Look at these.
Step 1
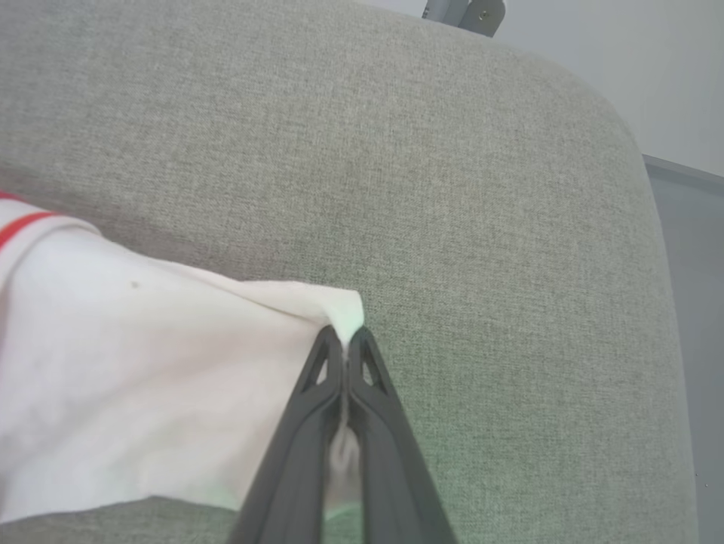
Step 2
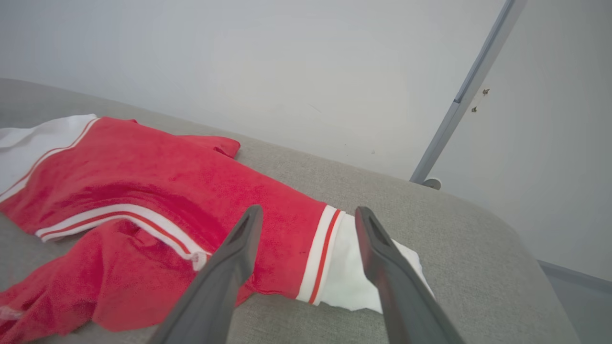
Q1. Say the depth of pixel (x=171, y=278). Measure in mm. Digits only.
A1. 157

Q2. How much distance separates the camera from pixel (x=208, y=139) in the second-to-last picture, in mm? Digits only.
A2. 178

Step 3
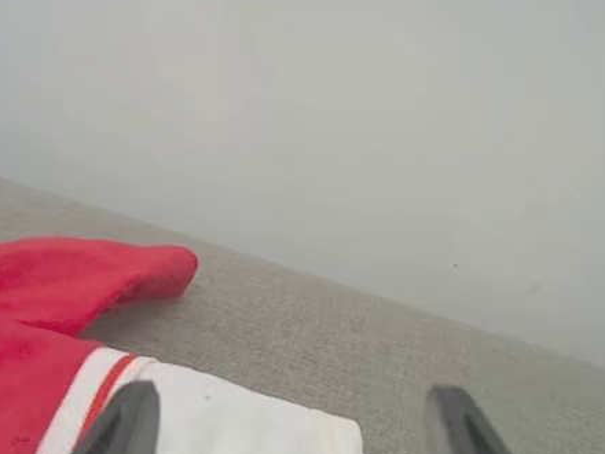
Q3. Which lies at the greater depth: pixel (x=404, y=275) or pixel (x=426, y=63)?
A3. pixel (x=404, y=275)

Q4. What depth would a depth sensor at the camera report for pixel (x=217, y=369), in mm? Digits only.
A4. 307

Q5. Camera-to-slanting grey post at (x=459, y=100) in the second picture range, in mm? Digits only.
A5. 438

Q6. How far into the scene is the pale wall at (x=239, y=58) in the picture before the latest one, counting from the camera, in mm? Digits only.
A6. 469

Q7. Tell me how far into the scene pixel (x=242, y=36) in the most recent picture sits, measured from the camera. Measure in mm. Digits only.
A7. 509

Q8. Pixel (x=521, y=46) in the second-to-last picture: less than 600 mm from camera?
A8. yep

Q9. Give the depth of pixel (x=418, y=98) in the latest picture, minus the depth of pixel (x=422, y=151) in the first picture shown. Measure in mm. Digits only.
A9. 318

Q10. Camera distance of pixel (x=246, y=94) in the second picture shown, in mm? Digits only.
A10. 510

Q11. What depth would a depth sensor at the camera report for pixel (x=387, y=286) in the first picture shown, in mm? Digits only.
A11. 164

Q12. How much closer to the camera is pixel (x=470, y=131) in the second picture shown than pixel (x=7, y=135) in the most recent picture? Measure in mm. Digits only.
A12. 102

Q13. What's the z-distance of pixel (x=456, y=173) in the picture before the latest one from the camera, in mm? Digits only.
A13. 557

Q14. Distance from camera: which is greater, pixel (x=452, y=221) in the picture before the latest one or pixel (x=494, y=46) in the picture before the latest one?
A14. pixel (x=494, y=46) in the picture before the latest one

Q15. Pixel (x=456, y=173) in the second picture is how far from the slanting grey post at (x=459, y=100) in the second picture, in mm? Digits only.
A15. 197

